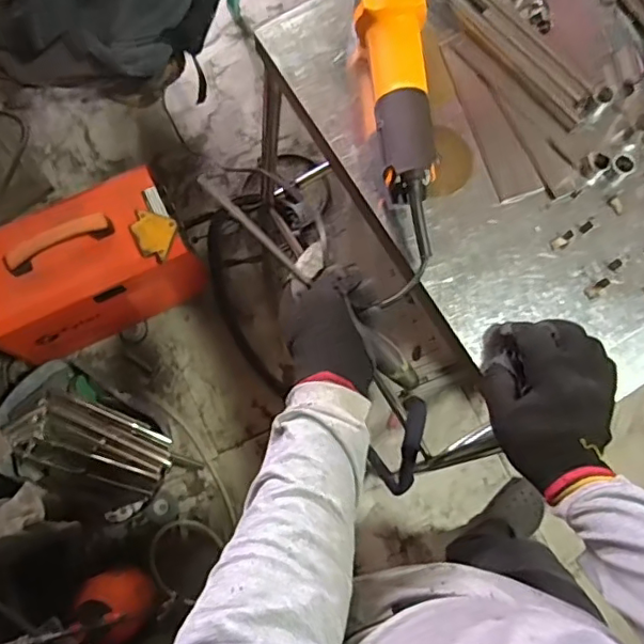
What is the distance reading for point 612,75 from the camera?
706 millimetres

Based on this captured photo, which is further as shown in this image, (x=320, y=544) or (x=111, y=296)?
(x=111, y=296)

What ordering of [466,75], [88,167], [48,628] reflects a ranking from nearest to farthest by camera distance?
[466,75] → [48,628] → [88,167]

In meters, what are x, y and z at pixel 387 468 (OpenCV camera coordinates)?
(0.146, 0.335, 1.359)

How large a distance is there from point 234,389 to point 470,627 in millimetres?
1132

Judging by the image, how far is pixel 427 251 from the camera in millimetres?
618

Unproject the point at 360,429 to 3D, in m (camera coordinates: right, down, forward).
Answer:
(0.031, 0.092, 0.503)

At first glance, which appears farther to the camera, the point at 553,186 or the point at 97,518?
the point at 97,518

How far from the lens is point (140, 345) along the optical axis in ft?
4.88

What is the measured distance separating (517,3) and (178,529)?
3.980 feet

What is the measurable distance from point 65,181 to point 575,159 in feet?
4.51

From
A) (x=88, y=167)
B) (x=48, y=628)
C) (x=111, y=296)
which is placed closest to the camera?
(x=48, y=628)

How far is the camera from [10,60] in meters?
1.33

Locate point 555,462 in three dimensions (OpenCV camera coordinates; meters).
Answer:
(0.207, 0.127, 0.543)

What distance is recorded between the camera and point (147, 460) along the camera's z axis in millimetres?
1211

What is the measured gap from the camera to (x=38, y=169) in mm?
1511

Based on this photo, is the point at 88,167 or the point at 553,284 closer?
the point at 553,284

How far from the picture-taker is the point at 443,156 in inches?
26.55

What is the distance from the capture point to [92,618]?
43.55 inches

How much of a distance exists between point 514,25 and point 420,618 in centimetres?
63.3

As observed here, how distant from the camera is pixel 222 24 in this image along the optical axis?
67.36 inches

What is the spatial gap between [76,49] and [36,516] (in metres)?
1.01

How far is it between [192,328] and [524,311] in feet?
3.35
